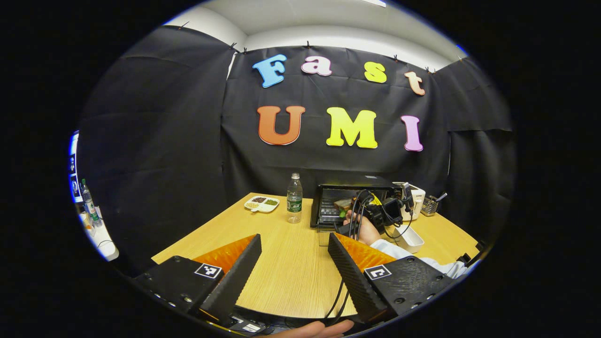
Looking at pixel (235, 186) and pixel (238, 263), what sits nearer the lens is pixel (238, 263).
Between pixel (396, 88) and pixel (199, 249), the more distant from the lens is pixel (396, 88).
Looking through the camera, pixel (304, 286) is about 240 mm away.
Relative to the camera, pixel (304, 156) sits at a depth of 907 mm.
Measured from the camera, pixel (260, 65) is 815 mm away.
